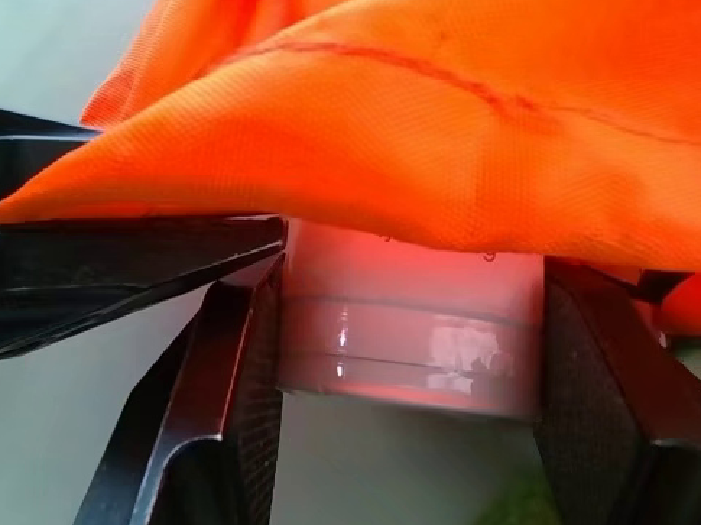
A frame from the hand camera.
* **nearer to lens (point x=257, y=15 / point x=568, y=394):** point x=568, y=394
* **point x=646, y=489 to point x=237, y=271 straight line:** 5.5 centimetres
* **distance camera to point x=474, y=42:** 6.1 centimetres
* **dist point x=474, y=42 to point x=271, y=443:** 5.6 centimetres
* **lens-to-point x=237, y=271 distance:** 8.0 centimetres
